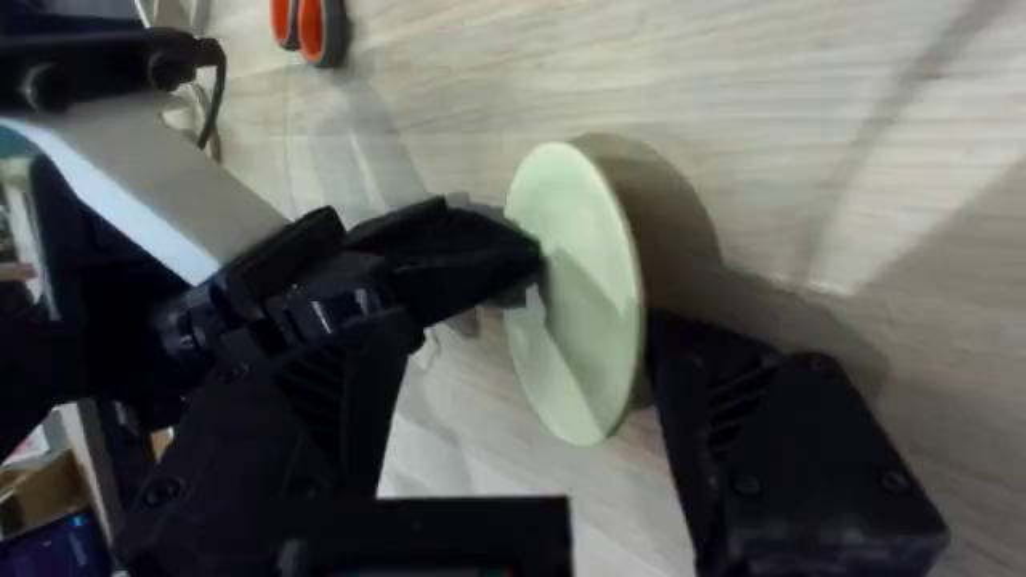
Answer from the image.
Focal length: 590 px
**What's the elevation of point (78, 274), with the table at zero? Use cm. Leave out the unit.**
15.1

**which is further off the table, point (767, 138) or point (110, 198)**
point (110, 198)

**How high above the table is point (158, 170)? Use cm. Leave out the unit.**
11.9

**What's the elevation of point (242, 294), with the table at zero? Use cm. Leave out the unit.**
11.3

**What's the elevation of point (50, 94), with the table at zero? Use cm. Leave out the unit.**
14.9

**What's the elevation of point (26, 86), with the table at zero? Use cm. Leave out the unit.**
15.6

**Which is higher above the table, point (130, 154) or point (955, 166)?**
point (130, 154)

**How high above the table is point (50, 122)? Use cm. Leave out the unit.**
15.1

